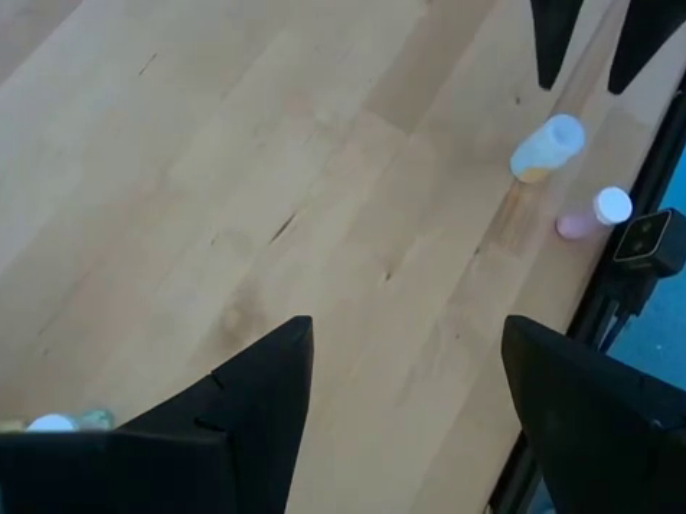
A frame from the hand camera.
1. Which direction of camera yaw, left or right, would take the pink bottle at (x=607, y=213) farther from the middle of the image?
left
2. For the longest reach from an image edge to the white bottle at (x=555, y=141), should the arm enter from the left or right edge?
left
